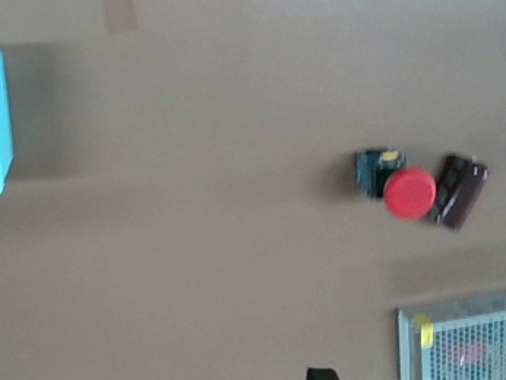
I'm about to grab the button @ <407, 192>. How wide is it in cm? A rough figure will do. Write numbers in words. Four centimetres
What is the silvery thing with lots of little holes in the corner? It's a metal casing with a perforated grille, which looks like a power supply.
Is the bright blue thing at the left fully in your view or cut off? Cut off by the edge
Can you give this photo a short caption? Small parts on a brown surface
